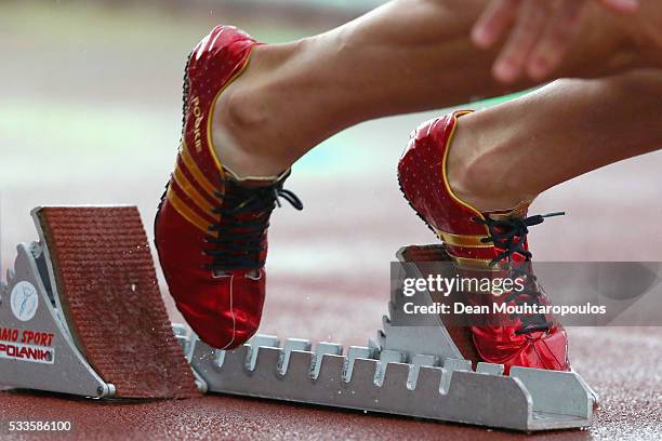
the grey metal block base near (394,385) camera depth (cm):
130
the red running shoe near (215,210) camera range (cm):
129
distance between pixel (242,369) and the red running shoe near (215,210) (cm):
17
